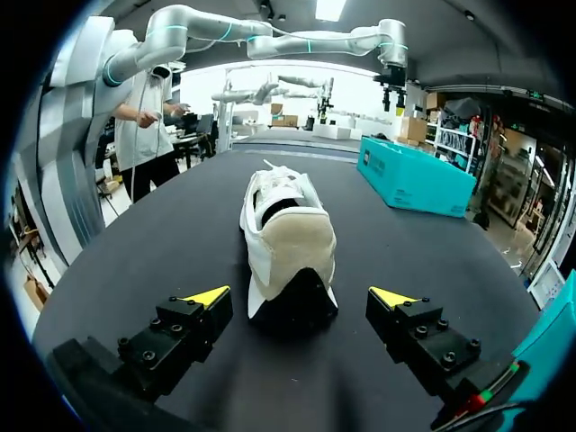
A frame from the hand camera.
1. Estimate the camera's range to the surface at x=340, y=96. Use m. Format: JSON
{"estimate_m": 3.675}
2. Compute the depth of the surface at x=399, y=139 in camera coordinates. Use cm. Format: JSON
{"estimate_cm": 234.2}
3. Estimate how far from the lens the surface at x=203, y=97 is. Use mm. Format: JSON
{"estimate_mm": 3517}
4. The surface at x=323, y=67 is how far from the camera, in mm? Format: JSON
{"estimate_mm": 3427}
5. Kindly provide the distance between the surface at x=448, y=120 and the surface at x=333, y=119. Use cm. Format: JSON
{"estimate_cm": 246.9}
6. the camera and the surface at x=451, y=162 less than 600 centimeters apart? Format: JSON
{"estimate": true}
